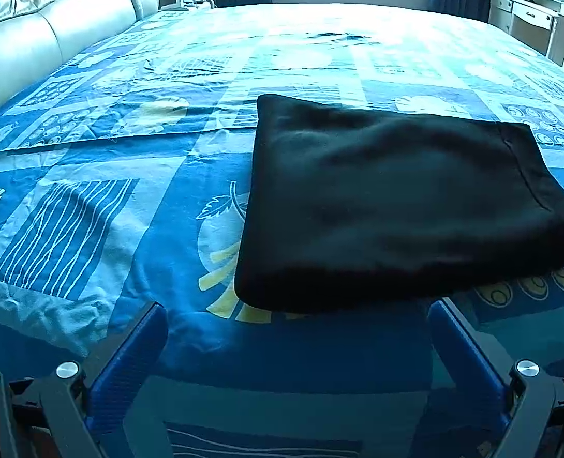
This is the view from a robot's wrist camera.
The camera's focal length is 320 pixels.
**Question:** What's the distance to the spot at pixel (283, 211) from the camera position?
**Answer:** about 8.2 inches

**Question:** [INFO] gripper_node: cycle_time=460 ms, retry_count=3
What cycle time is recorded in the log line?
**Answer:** 460 ms

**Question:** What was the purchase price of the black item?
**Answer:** The photo cannot show its price.

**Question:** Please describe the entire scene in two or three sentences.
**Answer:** A bed is covered with blue fabric decorated with lighter patches, white line patterns and fruit-like motifs, and a folded black cloth item rests on top of it. The two fingers of a gripper, with blue inner surfaces, extend into view from the lower left and lower right. A pale padded surface is visible at the upper left, and light-coloured furniture stands at the upper right.

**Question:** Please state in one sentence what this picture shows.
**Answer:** The picture shows a folded black cloth item lying on a bed covered with blue patterned fabric, with two gripper fingers visible at the lower edges.

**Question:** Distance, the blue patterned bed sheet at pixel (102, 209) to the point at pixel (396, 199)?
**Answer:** about 10.9 inches

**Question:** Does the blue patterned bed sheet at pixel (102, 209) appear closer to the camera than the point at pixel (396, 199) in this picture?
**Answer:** no

